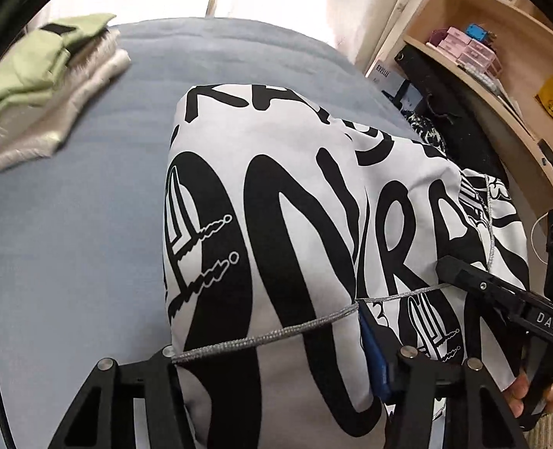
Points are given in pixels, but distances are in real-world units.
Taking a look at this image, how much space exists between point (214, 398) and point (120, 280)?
15.2 centimetres

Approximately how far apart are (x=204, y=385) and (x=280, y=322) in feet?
0.116

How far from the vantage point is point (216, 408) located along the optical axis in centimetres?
6.1

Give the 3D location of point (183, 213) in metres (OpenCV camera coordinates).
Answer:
(-0.037, -0.005, 0.089)

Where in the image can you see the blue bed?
(75,233)

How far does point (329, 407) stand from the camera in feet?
0.208

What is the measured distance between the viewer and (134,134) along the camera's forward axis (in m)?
0.248

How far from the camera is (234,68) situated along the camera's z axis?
0.412m

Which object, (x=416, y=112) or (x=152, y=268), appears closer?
(x=152, y=268)

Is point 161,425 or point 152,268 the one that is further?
point 152,268

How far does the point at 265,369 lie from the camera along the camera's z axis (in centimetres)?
6.7

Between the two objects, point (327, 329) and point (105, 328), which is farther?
point (105, 328)

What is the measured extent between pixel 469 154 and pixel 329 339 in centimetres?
86.1

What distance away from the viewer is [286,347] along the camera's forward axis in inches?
2.78

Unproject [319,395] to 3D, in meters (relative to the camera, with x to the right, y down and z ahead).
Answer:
(0.014, 0.059, 0.065)

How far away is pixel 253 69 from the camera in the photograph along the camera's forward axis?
429mm

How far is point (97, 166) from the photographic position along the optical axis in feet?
0.686

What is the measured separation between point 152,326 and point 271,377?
0.438ft

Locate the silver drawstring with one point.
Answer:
(288, 330)
